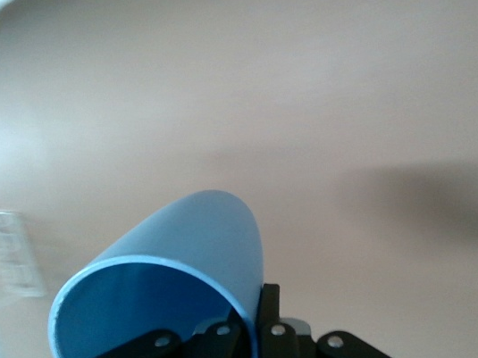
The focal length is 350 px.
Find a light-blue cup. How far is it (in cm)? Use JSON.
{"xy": [187, 266], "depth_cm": 11.3}
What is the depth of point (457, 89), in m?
0.294
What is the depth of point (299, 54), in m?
0.358
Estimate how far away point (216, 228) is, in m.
0.144
